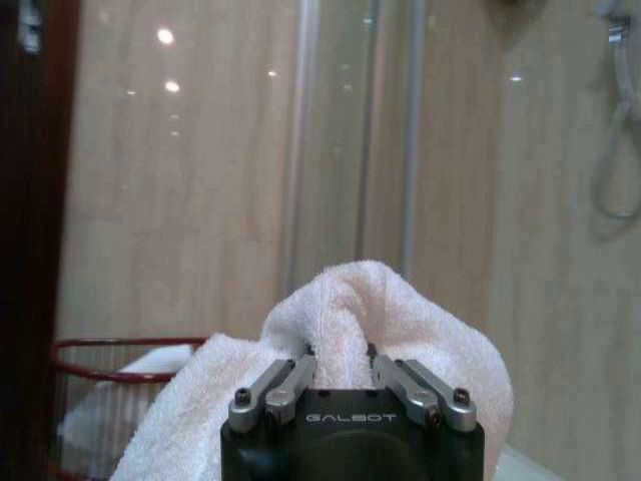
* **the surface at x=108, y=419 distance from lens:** 582 millimeters
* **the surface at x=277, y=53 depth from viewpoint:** 961 millimeters
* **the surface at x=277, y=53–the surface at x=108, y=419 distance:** 804 millimeters
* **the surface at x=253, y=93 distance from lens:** 931 millimeters
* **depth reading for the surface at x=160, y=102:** 828 millimeters
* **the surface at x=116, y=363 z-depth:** 761 millimeters
